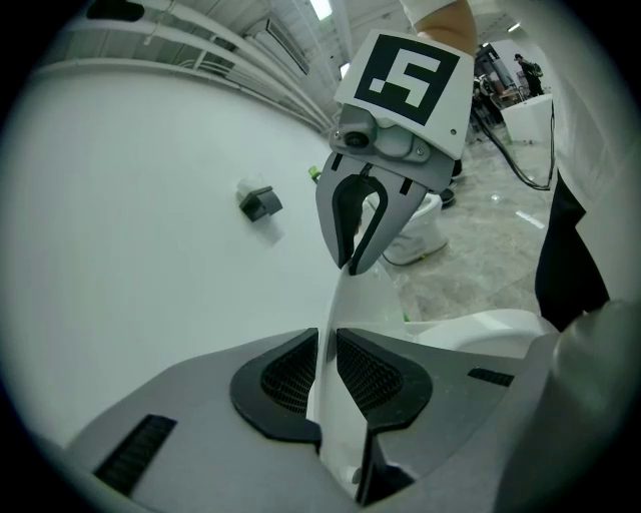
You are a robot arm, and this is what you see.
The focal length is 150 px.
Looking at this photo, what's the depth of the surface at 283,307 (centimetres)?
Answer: 59.5 centimetres
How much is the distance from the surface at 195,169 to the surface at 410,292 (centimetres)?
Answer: 143.8 centimetres
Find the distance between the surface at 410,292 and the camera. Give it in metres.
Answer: 1.002 metres
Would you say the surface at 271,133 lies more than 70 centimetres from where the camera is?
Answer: yes
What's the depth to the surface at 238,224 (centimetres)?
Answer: 58.7 centimetres
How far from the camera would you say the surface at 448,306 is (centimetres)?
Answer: 72.9 centimetres
